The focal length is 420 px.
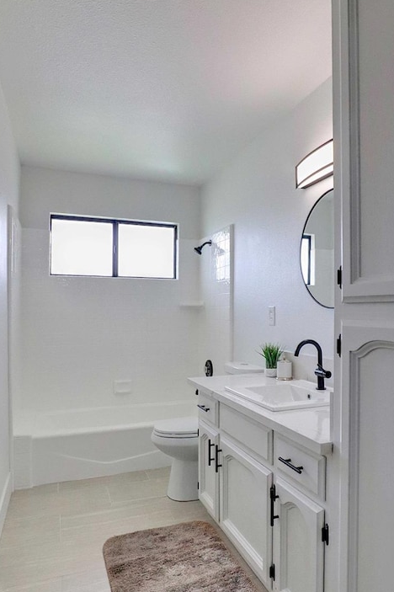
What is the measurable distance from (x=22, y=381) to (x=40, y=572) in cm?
207

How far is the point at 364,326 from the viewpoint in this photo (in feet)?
3.88

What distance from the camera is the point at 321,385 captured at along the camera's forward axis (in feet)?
7.12

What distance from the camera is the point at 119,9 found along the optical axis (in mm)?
1933

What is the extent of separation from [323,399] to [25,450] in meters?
2.35

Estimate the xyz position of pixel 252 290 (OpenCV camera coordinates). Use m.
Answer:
(0.44, -0.04, 3.23)

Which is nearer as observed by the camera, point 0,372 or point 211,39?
point 211,39

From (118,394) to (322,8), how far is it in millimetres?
3483

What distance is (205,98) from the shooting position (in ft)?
8.73

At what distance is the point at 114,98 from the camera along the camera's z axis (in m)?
2.70

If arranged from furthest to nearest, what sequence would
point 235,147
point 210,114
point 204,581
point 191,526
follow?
point 235,147, point 210,114, point 191,526, point 204,581

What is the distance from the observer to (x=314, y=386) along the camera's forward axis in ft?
7.54

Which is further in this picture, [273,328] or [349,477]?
[273,328]

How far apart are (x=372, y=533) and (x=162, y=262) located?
3.64 meters

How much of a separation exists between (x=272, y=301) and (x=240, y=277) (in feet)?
1.95

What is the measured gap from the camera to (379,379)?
1127 mm

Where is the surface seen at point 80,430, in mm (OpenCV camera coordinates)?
(-927, 1082, 3382)

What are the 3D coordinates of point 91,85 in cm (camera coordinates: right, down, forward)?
(-61, -122, 256)

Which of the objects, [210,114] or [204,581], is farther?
[210,114]

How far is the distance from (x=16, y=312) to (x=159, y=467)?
5.69ft

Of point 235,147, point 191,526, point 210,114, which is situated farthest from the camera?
point 235,147

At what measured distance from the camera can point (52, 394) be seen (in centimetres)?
399

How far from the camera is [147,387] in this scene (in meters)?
4.30
